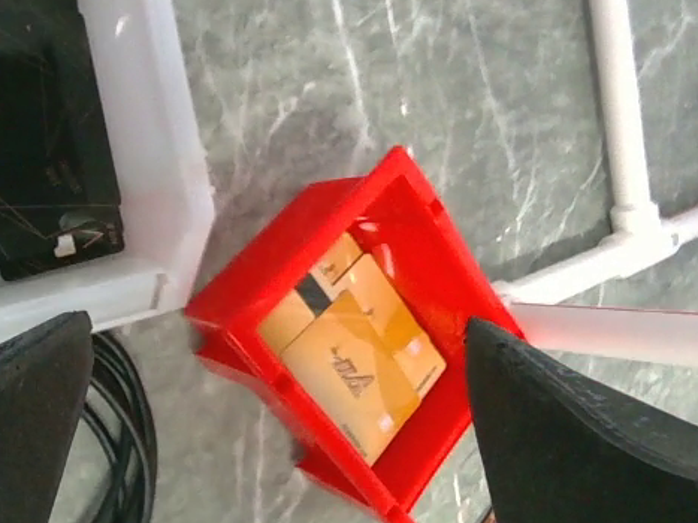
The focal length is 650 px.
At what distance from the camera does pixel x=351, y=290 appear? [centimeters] 35.5
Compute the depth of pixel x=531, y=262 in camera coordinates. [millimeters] 472
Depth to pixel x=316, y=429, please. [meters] 0.269
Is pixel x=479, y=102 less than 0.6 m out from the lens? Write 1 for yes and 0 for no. 1
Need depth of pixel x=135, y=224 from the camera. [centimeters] 27.9
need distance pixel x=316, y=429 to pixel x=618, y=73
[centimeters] 37.4
